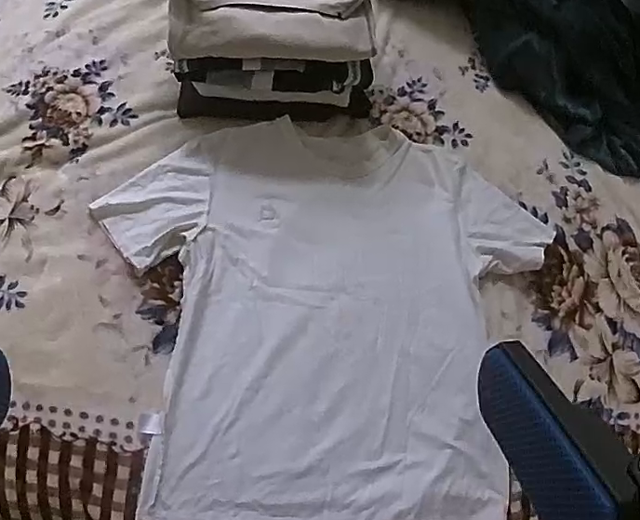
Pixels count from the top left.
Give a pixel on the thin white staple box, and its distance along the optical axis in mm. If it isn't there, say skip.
skip
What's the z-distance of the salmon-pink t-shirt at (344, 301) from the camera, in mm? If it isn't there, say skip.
skip
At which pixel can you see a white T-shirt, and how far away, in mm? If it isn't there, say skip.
(331, 338), 712 mm
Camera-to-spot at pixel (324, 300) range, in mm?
734 mm
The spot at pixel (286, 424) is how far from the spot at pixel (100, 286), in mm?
292 mm
